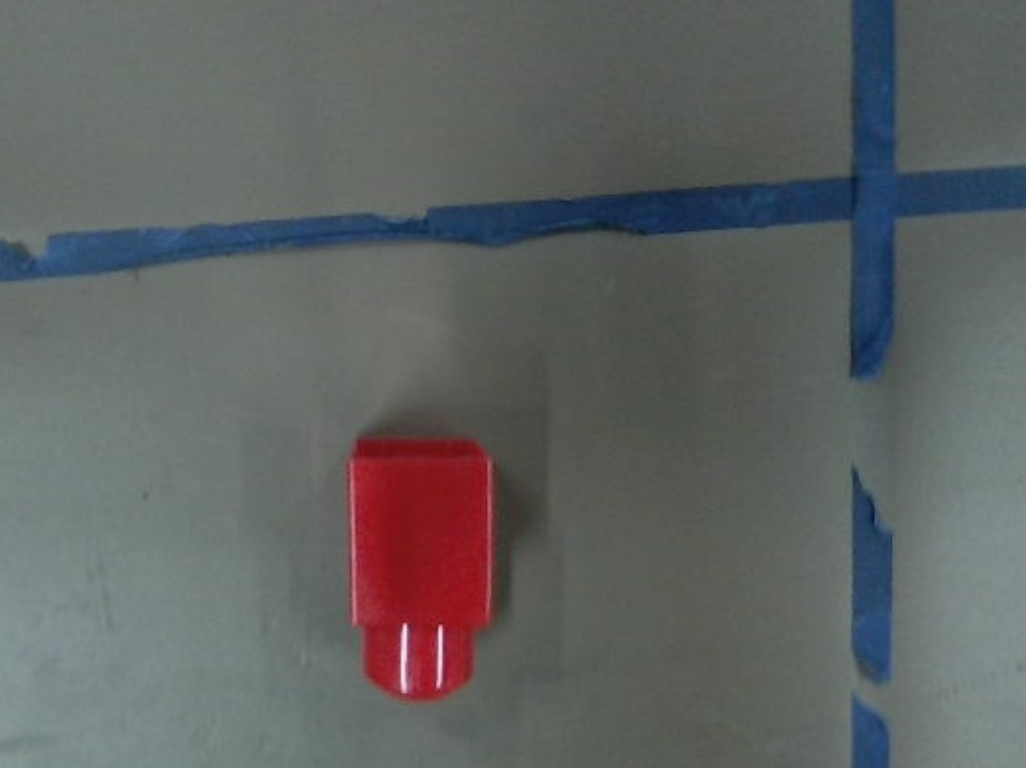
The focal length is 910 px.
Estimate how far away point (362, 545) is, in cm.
19.4
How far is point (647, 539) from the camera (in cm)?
22.8
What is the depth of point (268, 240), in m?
0.21
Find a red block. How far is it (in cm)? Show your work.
Location: (425, 582)
Opposite edges: (350, 569), (494, 569)
Span in pixels = 494 - 350 = 144 px
Real span ~ 3.1 cm
Distance = focal length * real span / span in pixels = 910 * 3.1 / 144 = 19.6 cm
